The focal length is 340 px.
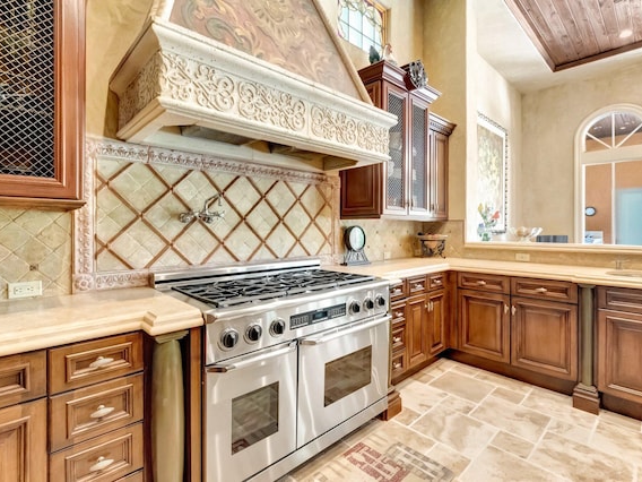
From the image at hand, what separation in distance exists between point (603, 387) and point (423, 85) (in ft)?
8.96

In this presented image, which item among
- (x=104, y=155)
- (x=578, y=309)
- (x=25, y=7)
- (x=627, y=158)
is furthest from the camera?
(x=627, y=158)

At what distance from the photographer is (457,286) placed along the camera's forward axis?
3179 mm

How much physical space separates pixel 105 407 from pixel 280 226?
1.58 m

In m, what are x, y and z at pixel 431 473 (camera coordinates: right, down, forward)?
(0.58, 1.22, 1.79)

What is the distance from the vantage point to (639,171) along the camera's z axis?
16.1 feet

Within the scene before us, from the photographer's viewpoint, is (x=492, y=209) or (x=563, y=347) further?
(x=492, y=209)

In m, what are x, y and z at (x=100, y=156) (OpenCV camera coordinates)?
(-1.18, -0.45, 1.78)

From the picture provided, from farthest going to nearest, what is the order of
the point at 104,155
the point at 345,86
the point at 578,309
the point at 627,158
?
the point at 627,158
the point at 578,309
the point at 345,86
the point at 104,155

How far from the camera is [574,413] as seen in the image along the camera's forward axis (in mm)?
2413

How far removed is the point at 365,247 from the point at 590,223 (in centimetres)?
453

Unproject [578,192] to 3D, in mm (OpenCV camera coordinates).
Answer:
(3924, -735, 5251)

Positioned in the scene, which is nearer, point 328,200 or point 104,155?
point 104,155

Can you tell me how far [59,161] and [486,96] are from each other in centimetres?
509

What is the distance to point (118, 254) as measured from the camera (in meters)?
1.84

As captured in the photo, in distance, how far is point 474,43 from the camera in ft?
12.9

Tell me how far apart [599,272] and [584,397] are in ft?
3.11

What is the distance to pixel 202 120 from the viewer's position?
4.86 feet

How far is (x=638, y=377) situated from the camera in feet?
7.48

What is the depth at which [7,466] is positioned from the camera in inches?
42.6

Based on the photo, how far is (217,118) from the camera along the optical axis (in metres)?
1.50

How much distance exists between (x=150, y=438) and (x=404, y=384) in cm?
204

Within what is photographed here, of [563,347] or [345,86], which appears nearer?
[345,86]
